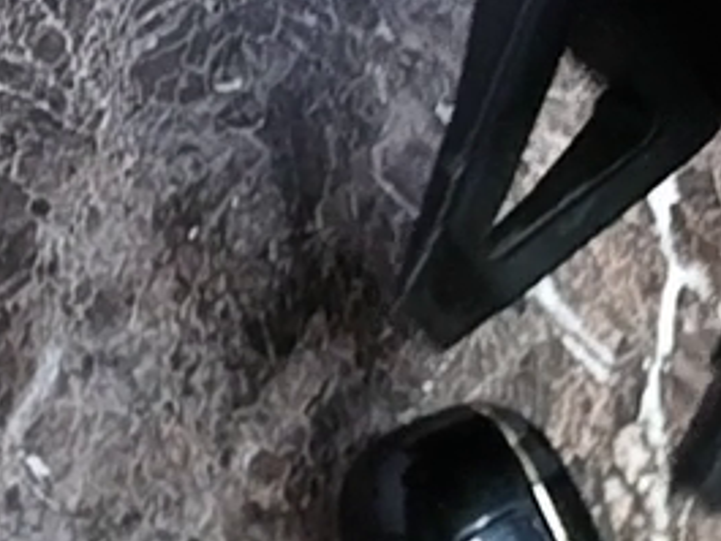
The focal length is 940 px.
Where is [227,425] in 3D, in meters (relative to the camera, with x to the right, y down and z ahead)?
(-0.022, 0.025, 0.150)

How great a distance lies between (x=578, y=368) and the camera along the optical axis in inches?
7.97

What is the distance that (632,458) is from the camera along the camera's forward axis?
0.660 ft

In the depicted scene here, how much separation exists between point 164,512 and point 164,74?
82mm

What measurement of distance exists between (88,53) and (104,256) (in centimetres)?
4.1

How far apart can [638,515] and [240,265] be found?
103 millimetres

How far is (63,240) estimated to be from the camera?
0.147m

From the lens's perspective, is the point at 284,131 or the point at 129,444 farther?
the point at 284,131

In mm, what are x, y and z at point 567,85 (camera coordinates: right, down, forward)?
(56, -51, 247)

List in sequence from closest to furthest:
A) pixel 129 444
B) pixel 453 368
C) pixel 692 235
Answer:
pixel 129 444
pixel 453 368
pixel 692 235

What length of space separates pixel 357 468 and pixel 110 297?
0.158 ft

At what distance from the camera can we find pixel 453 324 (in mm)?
154

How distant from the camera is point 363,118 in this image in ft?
0.650

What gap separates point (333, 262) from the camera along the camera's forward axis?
17.7cm

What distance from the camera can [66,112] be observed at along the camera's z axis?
0.157m

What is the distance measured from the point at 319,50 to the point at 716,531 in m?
0.145

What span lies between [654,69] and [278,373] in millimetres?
87

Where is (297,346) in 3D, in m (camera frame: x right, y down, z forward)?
(-0.011, 0.013, 0.165)

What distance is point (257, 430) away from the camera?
153mm

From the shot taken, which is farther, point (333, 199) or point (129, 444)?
point (333, 199)

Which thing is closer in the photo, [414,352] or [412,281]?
[412,281]

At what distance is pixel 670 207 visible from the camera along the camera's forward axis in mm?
251

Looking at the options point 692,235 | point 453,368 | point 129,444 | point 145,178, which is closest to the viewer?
point 129,444
